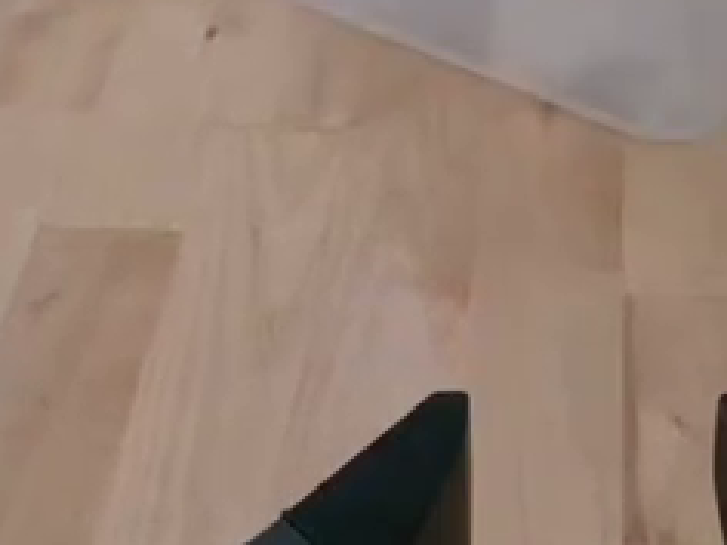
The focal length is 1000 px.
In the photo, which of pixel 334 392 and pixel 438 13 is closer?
pixel 334 392

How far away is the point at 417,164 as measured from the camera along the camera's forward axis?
332mm

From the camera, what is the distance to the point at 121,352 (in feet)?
1.000

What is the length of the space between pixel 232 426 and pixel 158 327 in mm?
43

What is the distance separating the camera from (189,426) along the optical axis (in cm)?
28.8

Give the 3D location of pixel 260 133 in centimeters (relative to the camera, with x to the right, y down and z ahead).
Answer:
(-3.4, -4.7, 34.9)

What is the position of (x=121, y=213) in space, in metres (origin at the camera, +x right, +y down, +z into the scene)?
(-0.077, -0.019, 0.337)

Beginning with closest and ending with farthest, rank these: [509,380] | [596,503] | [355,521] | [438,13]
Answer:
[355,521] → [596,503] → [509,380] → [438,13]

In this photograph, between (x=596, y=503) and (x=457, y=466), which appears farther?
(x=596, y=503)

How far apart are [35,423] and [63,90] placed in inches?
5.30

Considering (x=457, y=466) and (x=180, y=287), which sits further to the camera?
(x=180, y=287)

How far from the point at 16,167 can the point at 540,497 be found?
21.1 cm

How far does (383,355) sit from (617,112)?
0.120 m

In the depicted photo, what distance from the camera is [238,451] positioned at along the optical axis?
11.05 inches

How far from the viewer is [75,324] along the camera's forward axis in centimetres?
31.3

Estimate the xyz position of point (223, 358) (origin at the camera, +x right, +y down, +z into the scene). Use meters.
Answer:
(-0.040, 0.025, 0.299)

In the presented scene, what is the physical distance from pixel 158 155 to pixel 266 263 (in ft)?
0.208

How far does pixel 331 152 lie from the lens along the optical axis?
13.39 inches

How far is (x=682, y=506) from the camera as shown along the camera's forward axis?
25.2 centimetres

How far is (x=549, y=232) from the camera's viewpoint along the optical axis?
0.309 meters

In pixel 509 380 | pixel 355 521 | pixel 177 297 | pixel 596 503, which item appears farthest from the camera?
pixel 177 297

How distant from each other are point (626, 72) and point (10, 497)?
0.237 metres

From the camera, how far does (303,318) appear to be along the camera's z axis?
30.3cm
